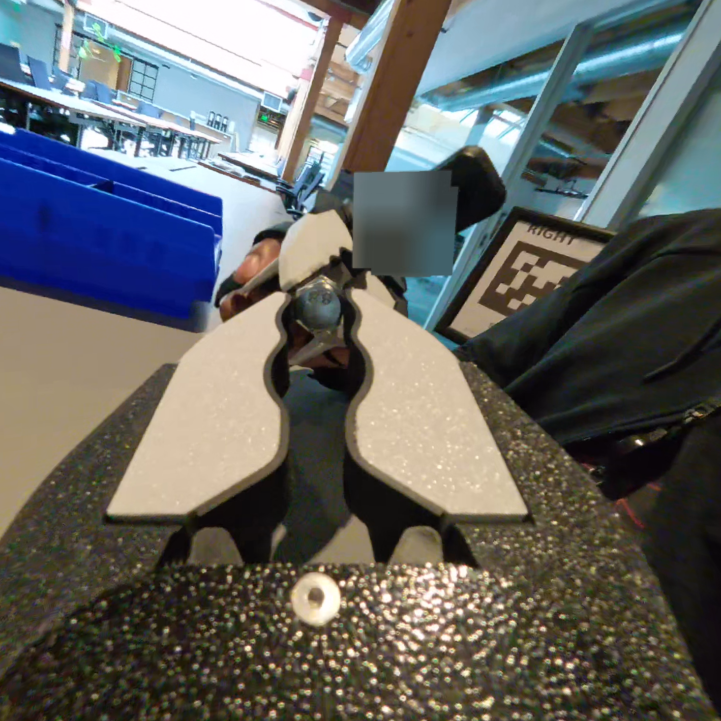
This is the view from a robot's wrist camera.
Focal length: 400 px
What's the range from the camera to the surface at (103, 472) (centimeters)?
~6.7 centimeters

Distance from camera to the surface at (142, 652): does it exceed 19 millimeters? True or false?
true

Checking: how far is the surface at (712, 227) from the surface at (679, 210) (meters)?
~1.951 meters

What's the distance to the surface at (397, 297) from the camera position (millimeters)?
~250 millimeters

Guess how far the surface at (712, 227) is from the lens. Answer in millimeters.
~345 millimeters

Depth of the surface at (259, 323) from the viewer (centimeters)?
~10.7 centimeters

